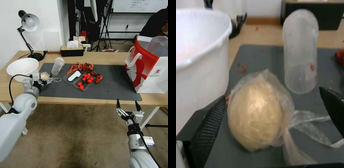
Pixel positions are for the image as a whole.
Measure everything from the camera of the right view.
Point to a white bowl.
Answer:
[181,63]

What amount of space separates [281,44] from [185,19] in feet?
0.947

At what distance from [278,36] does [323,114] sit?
31.0 cm

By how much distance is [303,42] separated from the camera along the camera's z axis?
0.239 m

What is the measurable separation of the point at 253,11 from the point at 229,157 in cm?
46.4

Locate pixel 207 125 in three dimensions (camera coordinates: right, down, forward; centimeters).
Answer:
(-3.9, 2.3, 8.6)

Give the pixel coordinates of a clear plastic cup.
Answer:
(299, 51)

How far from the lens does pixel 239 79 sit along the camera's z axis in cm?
28.4

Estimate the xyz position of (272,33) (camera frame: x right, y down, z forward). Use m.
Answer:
(0.053, -0.157, 0.472)

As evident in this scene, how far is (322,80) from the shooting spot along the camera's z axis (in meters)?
0.267

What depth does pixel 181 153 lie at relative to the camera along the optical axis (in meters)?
0.065

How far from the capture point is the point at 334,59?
321 millimetres

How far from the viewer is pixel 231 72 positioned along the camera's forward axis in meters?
0.302

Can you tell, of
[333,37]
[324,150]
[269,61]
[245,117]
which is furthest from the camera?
[333,37]

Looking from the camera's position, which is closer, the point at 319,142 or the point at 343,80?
the point at 319,142

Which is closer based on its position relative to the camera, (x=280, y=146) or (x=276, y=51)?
(x=280, y=146)

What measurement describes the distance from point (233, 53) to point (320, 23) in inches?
14.09

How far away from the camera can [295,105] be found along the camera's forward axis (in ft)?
0.735

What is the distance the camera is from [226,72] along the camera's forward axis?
0.741 ft
